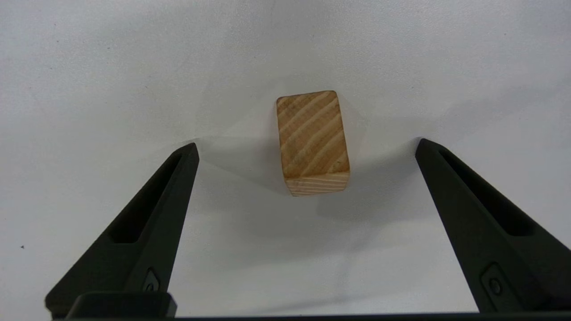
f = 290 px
more remote of the surface at (x=257, y=21) and the surface at (x=553, y=151) = surface at (x=553, y=151)
distance camera to the surface at (x=335, y=88) (inches) = 4.5
the triangular block @ (x=312, y=142) depth from viewpoint (inches) = 4.3
the surface at (x=350, y=34) observed depth (inches) = 4.2
the surface at (x=239, y=31) / the triangular block @ (x=312, y=142) distance (inches) = 1.9
depth to the surface at (x=557, y=149) (inches) = 4.9
the surface at (x=113, y=193) distance to camera (inches) = 5.5
